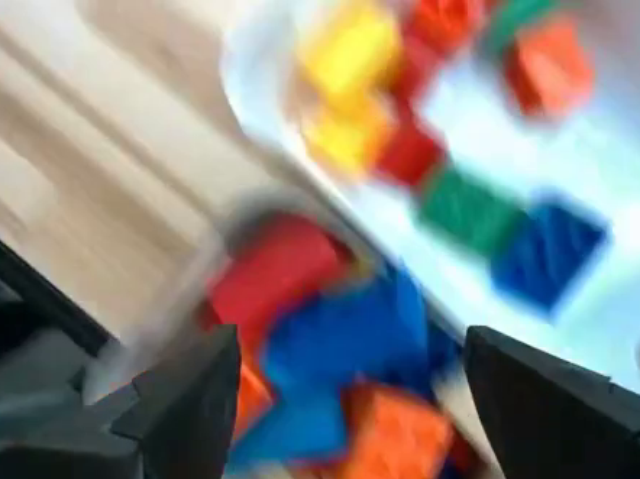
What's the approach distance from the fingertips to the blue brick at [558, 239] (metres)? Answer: around 0.110 metres
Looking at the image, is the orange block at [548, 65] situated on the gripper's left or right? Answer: right
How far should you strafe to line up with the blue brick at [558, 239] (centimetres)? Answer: 10.1 centimetres right
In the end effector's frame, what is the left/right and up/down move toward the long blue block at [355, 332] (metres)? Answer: 0.005 metres right / 0.032 metres down
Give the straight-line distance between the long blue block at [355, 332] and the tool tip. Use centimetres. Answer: around 7.3 centimetres
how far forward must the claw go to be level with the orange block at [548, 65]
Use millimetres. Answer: around 115 millimetres
